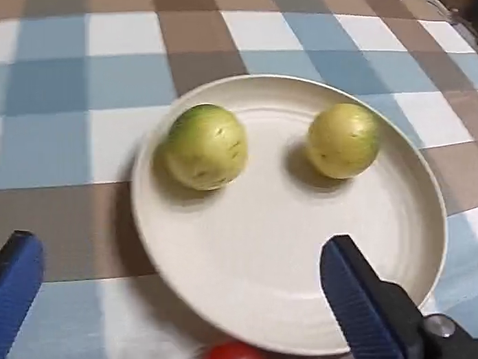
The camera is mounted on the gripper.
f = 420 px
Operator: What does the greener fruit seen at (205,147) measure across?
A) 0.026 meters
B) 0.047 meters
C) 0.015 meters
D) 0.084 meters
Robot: B
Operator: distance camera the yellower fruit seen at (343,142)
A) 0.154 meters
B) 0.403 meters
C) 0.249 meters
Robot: C
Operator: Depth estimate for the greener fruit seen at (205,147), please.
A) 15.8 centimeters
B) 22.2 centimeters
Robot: B
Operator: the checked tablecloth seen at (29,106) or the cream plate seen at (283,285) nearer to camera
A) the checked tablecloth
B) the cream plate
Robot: B
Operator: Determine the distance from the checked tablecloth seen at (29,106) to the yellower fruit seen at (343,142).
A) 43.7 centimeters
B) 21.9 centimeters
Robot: B
